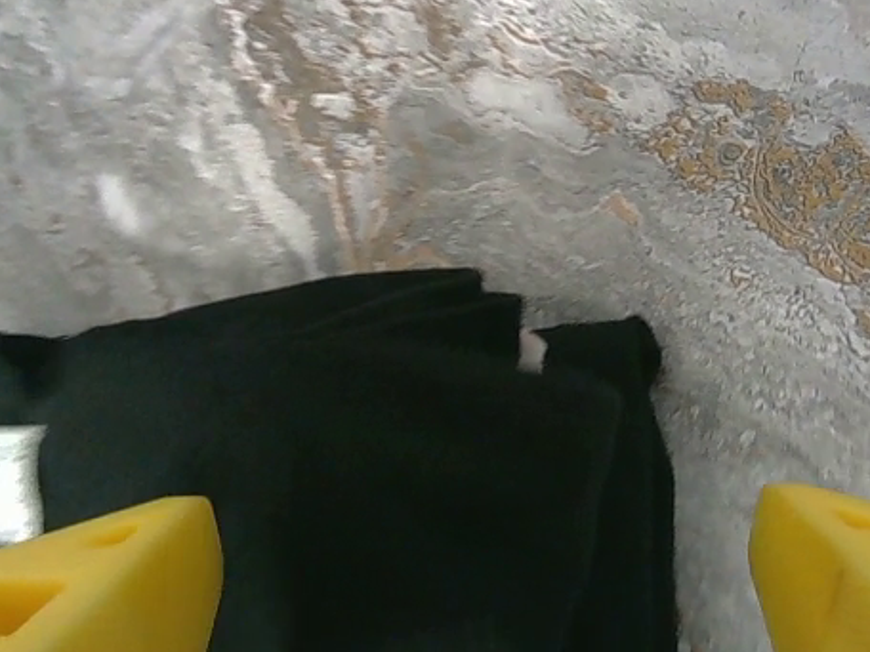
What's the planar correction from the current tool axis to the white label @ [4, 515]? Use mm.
left by 105; down by 52

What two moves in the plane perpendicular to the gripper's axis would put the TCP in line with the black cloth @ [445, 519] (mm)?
left by 6; down by 27

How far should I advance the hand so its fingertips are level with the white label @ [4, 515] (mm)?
53

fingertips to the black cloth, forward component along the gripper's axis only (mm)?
27

